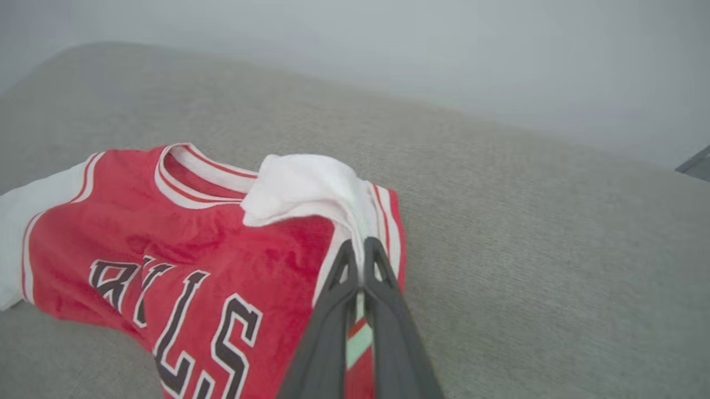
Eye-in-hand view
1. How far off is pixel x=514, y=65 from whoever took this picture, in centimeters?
Somewhere near 36.5 centimeters.
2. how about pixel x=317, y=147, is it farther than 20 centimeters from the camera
yes
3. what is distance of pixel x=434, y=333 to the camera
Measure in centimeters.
Approximately 17.8 centimeters.
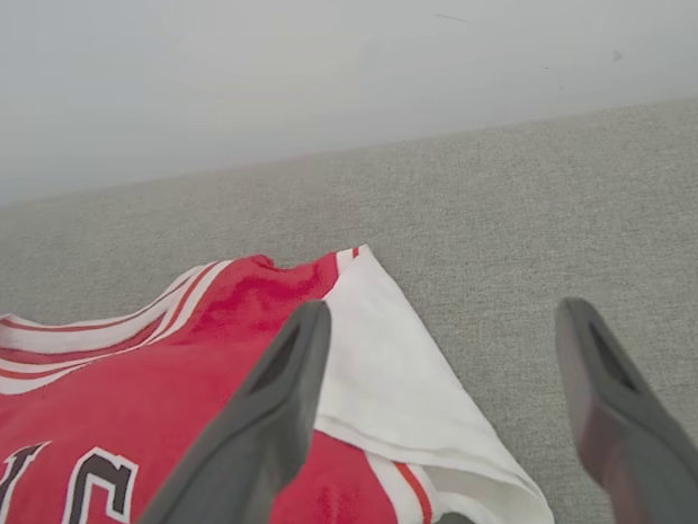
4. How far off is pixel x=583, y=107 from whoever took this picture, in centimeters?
Somewhere near 52.6 centimeters.
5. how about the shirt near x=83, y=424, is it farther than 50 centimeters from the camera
no
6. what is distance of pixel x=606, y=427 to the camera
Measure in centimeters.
Approximately 7.8 centimeters.
